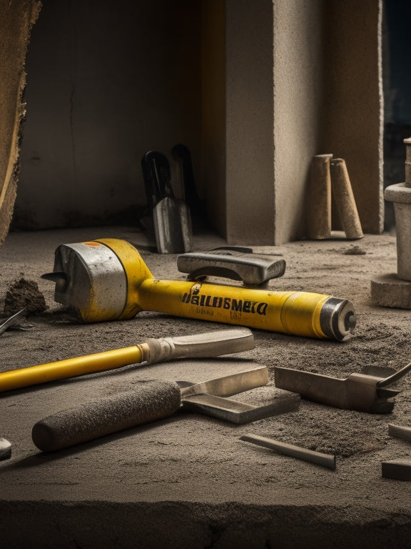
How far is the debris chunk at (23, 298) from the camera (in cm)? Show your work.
Edge pixels: (3, 307), (48, 307)
Physical size: about 18.5 cm
Apparent size = 48 - 3 = 45 px
Focal length: about 800 px
Distance from the camera = focal length * physical size / apparent size = 800 * 18.5 / 45 = 328.9 cm
